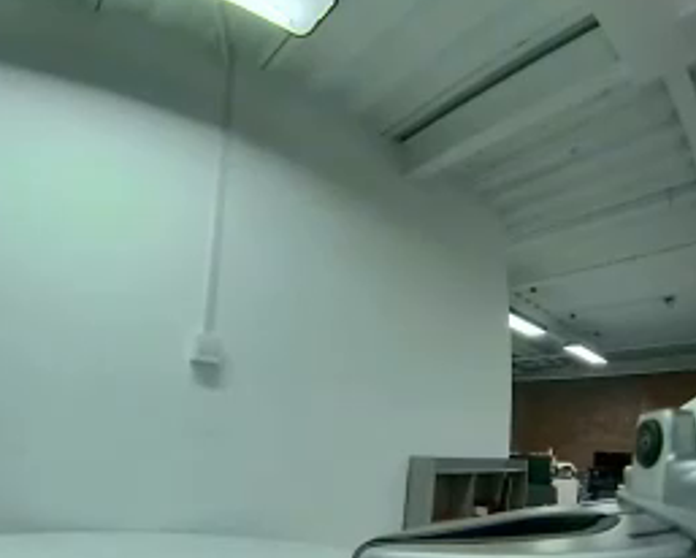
Prompt: Tell me how far into the scene pixel (477,497) sits, measured from the camera. Round it. Spell it out.
Response: One hundred eighty-two centimetres

Prompt: Need to know the nearer one: pixel (226,77) or pixel (58,204).
Response: Pixel (58,204)

Prompt: Please verify whether the lens is less than 60 centimetres from pixel (88,212).
Response: No

Prompt: what is distance between pixel (307,529) and pixel (391,269)
Round it. Spell it out.
Response: One hundred fifteen centimetres

